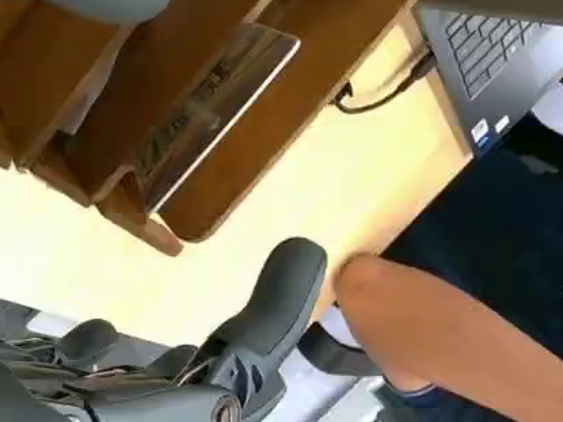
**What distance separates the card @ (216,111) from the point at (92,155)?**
About 5.1 centimetres.

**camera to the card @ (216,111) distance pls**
Somewhere near 14.5 centimetres.

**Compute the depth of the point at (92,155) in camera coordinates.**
That's 17.4 centimetres.

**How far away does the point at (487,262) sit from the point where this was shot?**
It's roughly 71.4 centimetres from the lens.

